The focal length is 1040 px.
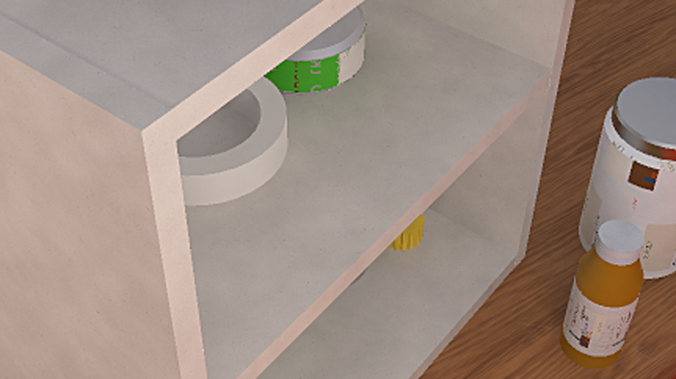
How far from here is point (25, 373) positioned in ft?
2.013

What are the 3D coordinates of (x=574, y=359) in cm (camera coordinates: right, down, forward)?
(17.4, 12.5, 76.8)

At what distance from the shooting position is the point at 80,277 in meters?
0.476

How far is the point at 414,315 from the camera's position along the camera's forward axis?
781 mm

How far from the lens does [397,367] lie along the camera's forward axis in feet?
2.450

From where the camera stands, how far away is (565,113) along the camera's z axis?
0.975 metres

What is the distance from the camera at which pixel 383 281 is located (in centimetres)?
80.5

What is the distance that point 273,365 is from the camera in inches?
29.40

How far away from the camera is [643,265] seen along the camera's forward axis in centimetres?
81.0

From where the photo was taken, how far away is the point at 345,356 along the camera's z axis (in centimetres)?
75.3
